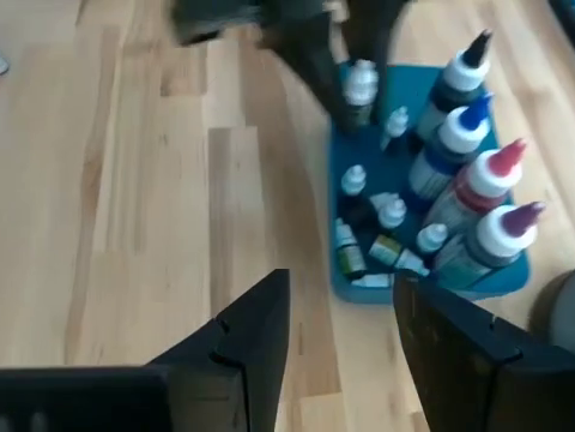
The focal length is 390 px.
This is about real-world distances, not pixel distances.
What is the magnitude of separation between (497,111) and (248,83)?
0.813ft

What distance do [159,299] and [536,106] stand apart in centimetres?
39.6

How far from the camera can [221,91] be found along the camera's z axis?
0.373m

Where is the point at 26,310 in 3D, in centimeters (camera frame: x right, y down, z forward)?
(-18.3, 6.6, 28.2)

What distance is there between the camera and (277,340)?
83 millimetres

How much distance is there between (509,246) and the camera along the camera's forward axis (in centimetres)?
20.9

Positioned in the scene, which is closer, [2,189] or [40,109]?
[2,189]

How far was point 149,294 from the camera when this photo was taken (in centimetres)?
28.9

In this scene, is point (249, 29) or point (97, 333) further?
point (249, 29)

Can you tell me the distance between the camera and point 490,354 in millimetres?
59

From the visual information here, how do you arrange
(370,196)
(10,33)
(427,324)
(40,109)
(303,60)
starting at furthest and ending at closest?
(10,33), (40,109), (370,196), (303,60), (427,324)

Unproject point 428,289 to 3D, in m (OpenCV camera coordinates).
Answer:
(0.032, 0.017, 0.087)

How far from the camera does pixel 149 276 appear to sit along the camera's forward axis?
29.5cm

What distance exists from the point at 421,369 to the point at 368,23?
20.4cm

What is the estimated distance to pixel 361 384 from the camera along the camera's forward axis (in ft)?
0.872

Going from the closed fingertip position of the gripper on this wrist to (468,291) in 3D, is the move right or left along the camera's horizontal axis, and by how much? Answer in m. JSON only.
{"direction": "right", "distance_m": 0.099}

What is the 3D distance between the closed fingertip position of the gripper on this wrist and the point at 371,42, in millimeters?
173

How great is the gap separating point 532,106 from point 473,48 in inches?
6.83

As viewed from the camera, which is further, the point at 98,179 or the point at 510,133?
the point at 510,133

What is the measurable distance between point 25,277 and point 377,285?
0.255 meters

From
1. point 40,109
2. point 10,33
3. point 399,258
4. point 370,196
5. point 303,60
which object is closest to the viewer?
point 303,60

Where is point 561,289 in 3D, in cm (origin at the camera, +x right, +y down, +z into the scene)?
(20.1, 5.4, 27.1)

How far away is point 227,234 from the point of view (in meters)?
0.311

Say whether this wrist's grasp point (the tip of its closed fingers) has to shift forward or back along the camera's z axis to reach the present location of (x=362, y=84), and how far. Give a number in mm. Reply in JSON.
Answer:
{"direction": "forward", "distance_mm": 130}

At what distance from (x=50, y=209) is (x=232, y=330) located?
30.3 cm

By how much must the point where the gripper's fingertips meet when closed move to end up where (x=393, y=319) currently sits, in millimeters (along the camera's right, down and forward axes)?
(62, 58, 176)

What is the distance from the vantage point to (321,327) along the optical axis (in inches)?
11.10
